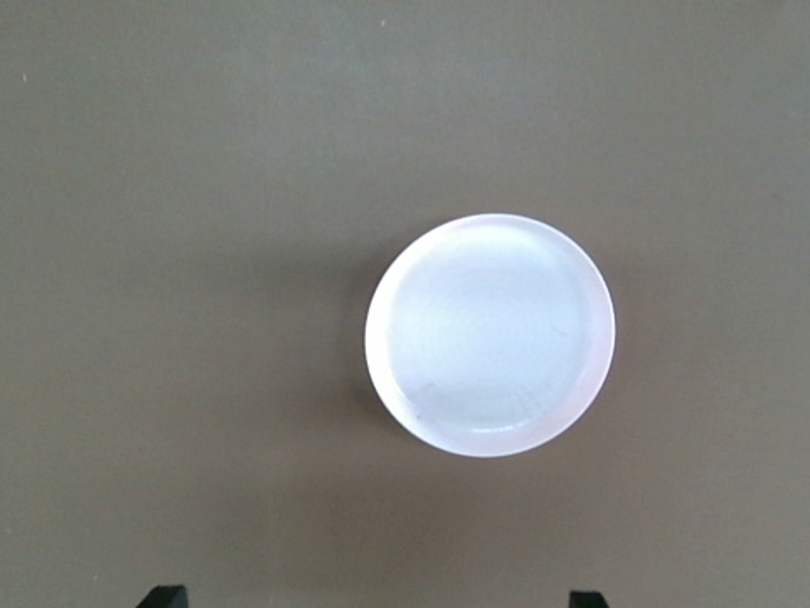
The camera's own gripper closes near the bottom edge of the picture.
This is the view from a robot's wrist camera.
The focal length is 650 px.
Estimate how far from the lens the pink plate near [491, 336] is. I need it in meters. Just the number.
0.494
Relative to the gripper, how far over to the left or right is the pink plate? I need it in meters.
right 0.064
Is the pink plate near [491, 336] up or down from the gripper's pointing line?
up
